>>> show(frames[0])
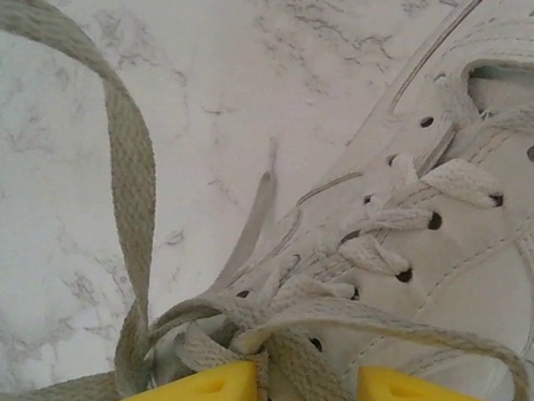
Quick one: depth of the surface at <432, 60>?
14.1 centimetres.

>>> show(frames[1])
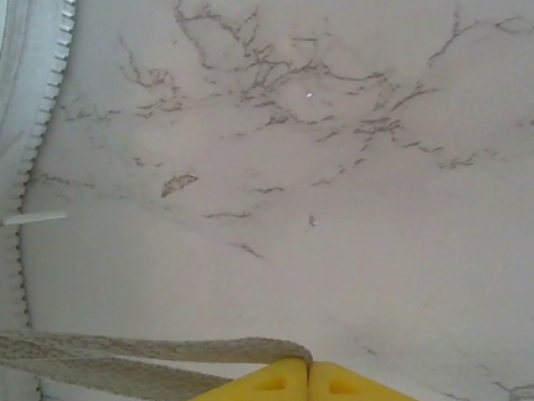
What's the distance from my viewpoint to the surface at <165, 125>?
Close to 17.4 centimetres.

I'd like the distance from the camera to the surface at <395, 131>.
It's 15.2 centimetres away.

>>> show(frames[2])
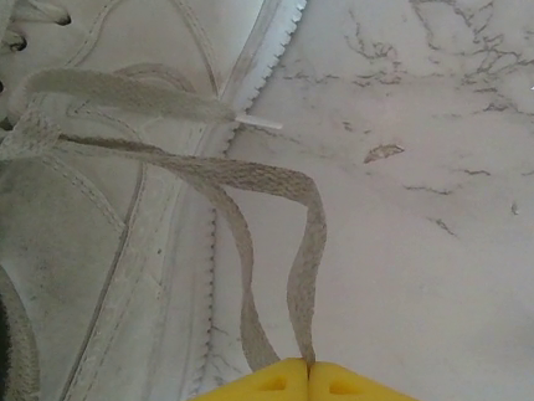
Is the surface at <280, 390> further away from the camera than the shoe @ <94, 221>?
nope

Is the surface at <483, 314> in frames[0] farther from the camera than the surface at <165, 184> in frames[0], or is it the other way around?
The surface at <165, 184> in frames[0].

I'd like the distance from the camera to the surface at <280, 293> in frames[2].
19.0 centimetres or so.

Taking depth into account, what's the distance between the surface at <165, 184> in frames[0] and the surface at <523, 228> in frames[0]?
approx 21.1 centimetres

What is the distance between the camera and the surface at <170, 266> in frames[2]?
16.7 centimetres.

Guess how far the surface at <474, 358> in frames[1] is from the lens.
Its depth is about 14.6 centimetres.

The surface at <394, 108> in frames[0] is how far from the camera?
Approximately 14.7 centimetres.

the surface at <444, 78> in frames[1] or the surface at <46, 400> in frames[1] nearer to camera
The nearer one is the surface at <444, 78> in frames[1].

